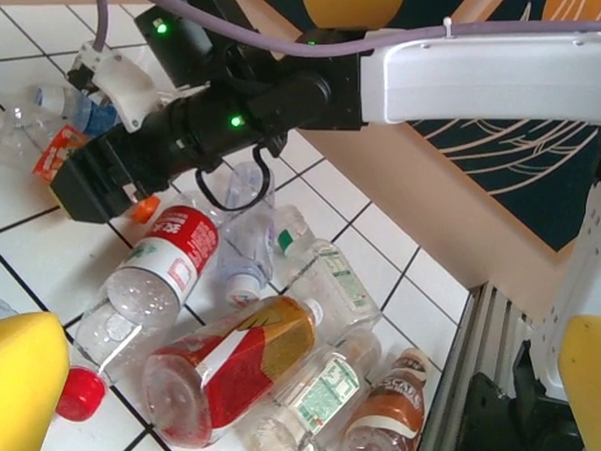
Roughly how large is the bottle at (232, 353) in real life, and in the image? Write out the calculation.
Physical span ≈ 14.5 cm
Opposite edges: (154, 424), (292, 299)
Apparent span = √((292 - 154)² + (424 - 299)²) = 186 px
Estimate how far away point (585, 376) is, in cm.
8.6
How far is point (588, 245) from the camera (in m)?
0.384
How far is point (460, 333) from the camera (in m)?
0.666
